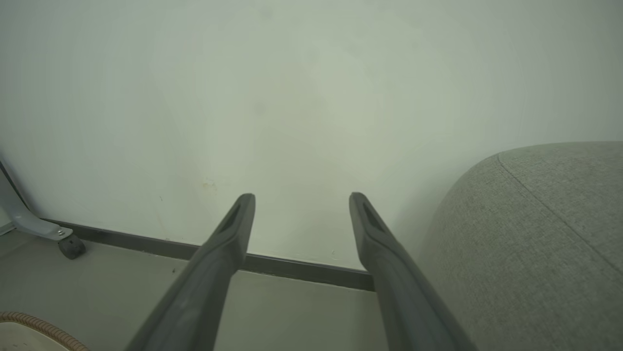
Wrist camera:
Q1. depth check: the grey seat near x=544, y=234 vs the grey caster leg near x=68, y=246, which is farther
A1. grey caster leg

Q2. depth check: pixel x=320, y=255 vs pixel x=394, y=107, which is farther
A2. pixel x=320, y=255

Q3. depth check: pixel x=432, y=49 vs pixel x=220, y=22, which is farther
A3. pixel x=220, y=22

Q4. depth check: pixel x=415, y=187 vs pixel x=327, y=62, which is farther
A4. pixel x=415, y=187

